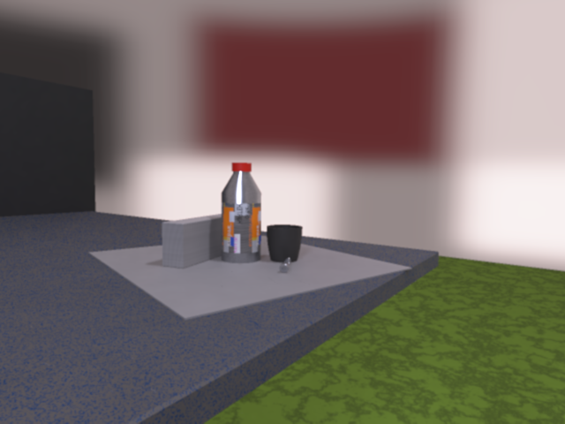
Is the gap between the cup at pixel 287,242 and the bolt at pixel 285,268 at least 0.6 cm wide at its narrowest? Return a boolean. true
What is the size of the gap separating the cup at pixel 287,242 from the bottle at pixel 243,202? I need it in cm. 0.8
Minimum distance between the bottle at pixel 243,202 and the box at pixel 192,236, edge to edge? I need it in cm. 0.9
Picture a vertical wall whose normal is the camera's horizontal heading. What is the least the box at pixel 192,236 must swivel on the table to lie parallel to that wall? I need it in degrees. 67
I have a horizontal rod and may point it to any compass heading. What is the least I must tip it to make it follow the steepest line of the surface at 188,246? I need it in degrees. 90
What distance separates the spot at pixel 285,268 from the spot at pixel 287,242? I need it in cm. 6.0
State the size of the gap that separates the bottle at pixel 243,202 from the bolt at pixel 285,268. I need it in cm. 4.7
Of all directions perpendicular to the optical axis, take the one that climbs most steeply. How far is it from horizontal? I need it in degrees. 85
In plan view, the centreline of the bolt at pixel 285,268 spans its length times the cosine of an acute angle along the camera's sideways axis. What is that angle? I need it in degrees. 83
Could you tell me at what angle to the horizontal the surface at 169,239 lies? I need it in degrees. 90
